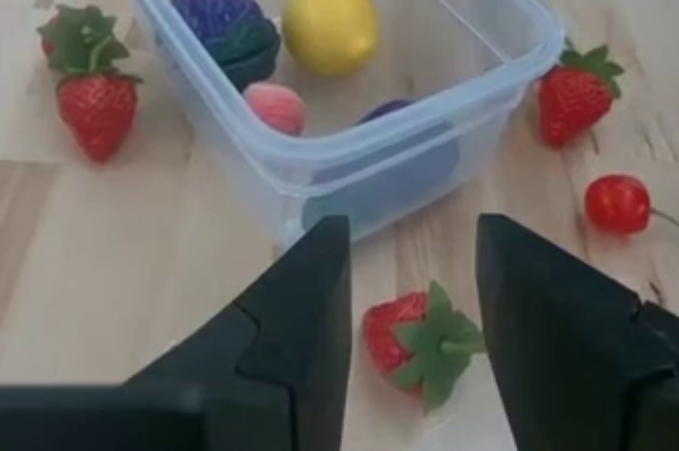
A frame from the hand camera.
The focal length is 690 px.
Prompt: Which direction would be a mistaken instruction for sliding from the red toy strawberry @ <424, 340> over to the red cherry @ <616, 201> in this image, right or left?
[1] left
[2] right
Response: [1]

Prompt: Moving from the red toy strawberry @ <424, 340> to the red cherry @ <616, 201>, does the horizontal pixel coordinate increase?
[1] no
[2] yes
Response: [2]

